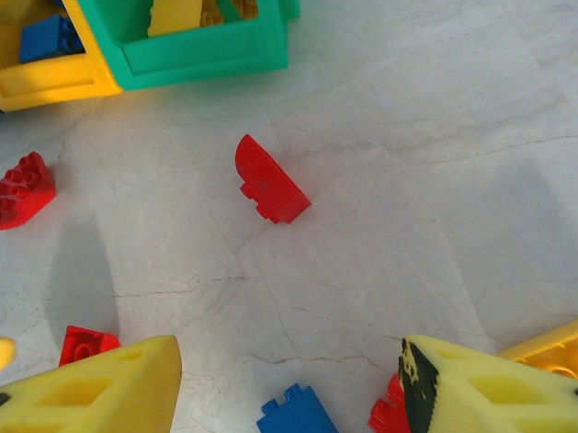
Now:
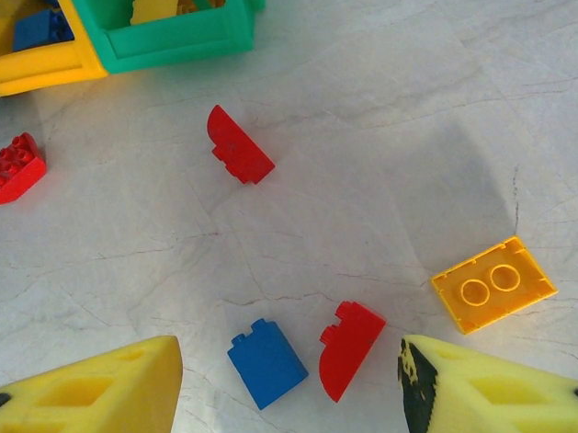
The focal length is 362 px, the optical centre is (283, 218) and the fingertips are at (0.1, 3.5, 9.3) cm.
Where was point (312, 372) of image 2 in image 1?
out of view
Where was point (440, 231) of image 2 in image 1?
[510, 294]
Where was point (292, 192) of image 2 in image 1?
[331, 236]
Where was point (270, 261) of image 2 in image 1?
[305, 315]
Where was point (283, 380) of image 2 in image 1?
out of view
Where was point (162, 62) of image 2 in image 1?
[182, 79]
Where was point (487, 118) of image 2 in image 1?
[571, 158]
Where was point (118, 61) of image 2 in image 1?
[133, 77]
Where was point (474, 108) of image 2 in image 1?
[554, 145]
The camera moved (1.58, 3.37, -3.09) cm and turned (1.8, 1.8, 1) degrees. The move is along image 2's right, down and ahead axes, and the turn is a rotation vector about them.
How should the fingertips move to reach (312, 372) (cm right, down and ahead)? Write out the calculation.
In image 1: out of view, so can't triangulate
Depth ~ 21.5 cm
Right of the camera = (x - centre x) * depth / focal length = (312 - 283) * 21.5 / 362 = 1.7 cm
Down from the camera = (y - centre y) * depth / focal length = (372 - 218) * 21.5 / 362 = 9.1 cm
Offset = (right, down, depth) - fingertips = (1.7, 9.1, 21.5) - (0.1, 3.5, 9.3) = (1.6, 5.6, 12.2) cm
Between the fingers? no
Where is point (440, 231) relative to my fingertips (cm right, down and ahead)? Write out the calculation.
In image 1: (510, 294)
Lens distortion: small
Corrected for the turn = (510, 294) rotated by (-1.8, -1.8, -1) degrees = (497, 301)
Parallax in y = 301 - 231 = 70 px
Pixels from centre = 301 - 218 = 83 px
Depth = (focal length * move down - pixels from centre * move ahead) / parallax = (362 * 3.37 - 83 * (-3.09)) / 70 = (1219.94 - (-256.47)) / 70 = 1476.41 / 70 = 21.1 cm
Right of the camera = (x - centre x) * depth / focal length = (440 - 283) * 21.1 / 362 = 9.2 cm
Down from the camera = (y - centre y) * depth / focal length = (231 - 218) * 21.1 / 362 = 0.8 cm
Offset = (right, down, depth) - fingertips = (9.2, 0.8, 21.1) - (0.1, 3.5, 9.3) = (9.1, -2.7, 11.8) cm
Between the fingers? no
